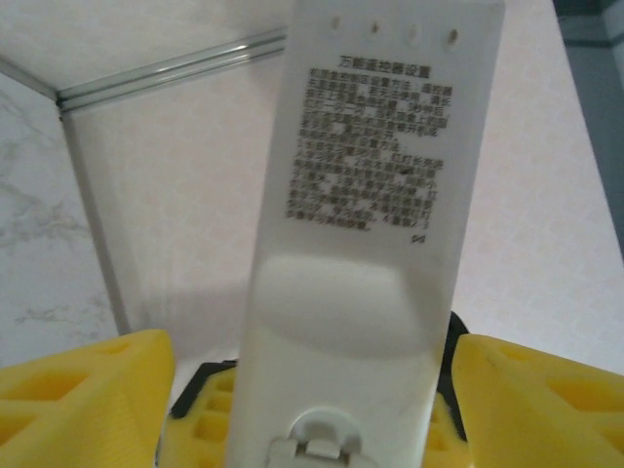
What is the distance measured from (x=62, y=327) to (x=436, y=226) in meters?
0.58

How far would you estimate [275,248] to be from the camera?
0.292 ft

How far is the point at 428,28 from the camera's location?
8.4 centimetres

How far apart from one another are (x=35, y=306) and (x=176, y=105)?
16.99 inches

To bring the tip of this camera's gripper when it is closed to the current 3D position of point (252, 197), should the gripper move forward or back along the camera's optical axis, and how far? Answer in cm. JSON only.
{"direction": "forward", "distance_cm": 63.0}

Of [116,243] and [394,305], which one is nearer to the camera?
[394,305]

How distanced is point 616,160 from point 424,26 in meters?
2.16

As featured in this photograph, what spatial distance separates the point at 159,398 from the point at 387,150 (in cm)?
7.7

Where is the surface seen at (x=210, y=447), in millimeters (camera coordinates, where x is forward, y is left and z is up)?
(109, 29, -62)

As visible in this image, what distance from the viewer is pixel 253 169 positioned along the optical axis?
725mm

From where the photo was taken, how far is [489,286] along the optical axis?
69.6cm

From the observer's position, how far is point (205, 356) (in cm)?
72.2

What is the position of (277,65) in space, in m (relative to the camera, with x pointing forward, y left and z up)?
(0.728, 0.064, 0.319)

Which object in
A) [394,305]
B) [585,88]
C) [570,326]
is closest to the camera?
[394,305]

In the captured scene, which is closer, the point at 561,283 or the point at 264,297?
the point at 264,297

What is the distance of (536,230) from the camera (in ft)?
2.29

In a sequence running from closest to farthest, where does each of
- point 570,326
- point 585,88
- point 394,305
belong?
point 394,305 → point 570,326 → point 585,88

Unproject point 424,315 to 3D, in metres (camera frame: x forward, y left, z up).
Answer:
(0.085, -0.025, -0.018)

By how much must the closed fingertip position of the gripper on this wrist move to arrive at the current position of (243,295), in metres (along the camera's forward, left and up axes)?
(0.627, 0.128, -0.091)

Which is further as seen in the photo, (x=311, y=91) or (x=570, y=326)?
(x=570, y=326)

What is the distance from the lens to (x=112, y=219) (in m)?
0.71

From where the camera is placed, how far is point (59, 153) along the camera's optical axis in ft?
2.03

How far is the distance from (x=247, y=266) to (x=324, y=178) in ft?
2.14

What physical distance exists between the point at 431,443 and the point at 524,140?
0.73 meters

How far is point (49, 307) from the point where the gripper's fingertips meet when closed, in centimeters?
53.6

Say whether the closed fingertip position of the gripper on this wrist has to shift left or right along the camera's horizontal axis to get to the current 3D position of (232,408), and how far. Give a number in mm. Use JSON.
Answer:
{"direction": "left", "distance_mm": 21}

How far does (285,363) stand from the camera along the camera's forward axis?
8.8 centimetres
